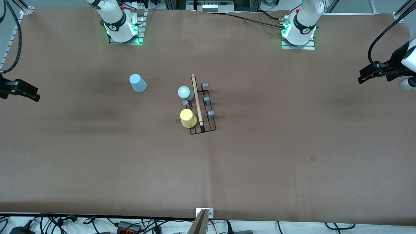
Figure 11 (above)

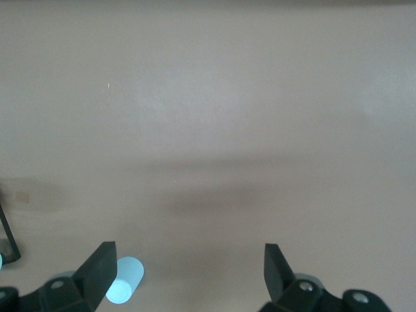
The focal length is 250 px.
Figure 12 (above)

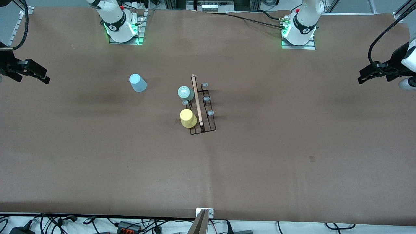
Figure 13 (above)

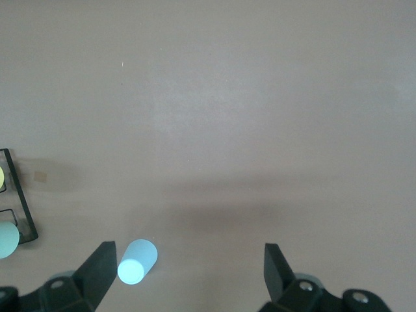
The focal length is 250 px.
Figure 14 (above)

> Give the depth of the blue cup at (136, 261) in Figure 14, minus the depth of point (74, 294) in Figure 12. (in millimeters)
418mm
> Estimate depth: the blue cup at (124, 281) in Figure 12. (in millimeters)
534mm
